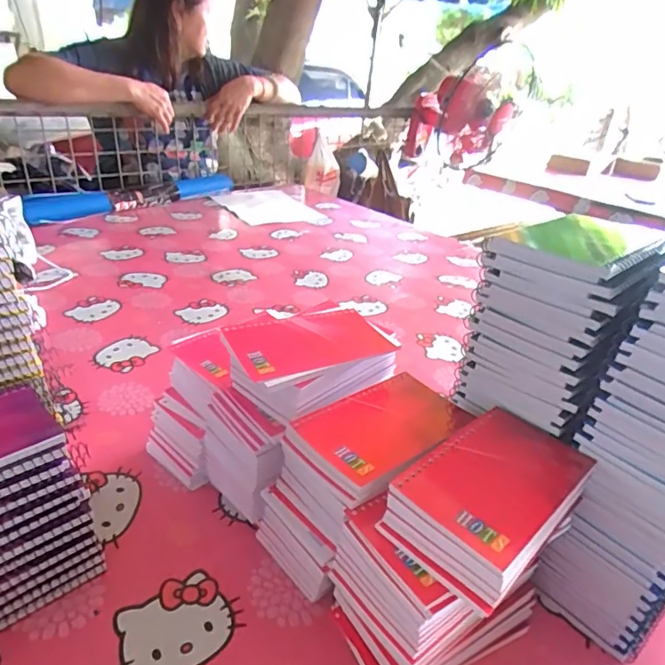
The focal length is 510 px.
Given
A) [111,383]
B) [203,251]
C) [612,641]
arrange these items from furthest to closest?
[203,251] → [111,383] → [612,641]

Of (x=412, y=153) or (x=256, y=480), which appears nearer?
(x=256, y=480)

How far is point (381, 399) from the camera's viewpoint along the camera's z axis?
421mm

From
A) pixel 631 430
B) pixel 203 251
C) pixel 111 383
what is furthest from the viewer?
pixel 203 251

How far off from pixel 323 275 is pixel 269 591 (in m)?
0.668

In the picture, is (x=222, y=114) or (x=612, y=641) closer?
(x=612, y=641)

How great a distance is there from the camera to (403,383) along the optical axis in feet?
1.433

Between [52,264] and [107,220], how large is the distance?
32.6 centimetres

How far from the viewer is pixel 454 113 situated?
5.597ft

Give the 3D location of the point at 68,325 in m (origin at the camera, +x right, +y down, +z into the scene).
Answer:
(-0.392, -0.010, 0.760)

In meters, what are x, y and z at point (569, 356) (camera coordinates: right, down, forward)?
(0.163, 0.017, 0.354)

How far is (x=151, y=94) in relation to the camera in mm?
1204

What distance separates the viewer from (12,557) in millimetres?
357

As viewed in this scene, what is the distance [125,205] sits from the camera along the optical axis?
1261 millimetres

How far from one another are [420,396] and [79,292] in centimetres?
66.3

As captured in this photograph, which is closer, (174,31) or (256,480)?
(256,480)

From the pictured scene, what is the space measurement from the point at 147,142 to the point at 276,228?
0.454 meters

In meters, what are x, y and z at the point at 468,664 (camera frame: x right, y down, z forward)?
(0.098, 0.239, 0.369)

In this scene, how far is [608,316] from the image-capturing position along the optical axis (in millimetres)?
330

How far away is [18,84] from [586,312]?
1.278m

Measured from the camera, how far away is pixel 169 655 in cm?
36.3

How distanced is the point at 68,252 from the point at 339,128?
1.171 meters

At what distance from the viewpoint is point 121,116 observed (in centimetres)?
128.7
